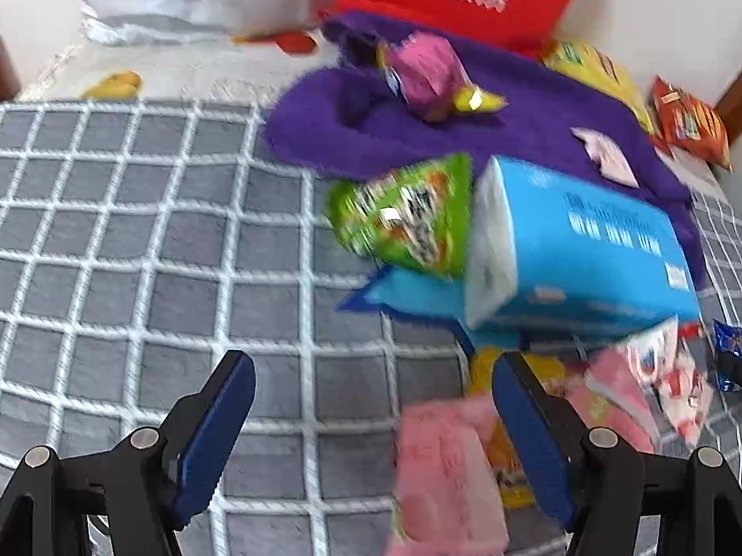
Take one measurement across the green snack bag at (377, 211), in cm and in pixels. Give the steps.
Actual size ≈ 7.8 cm
Edges: (328, 208), (470, 217)
Apparent size = √((470 - 328)² + (217 - 208)²) = 142 px
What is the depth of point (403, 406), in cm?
18.2
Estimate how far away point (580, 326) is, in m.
0.208
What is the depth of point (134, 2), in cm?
26.3
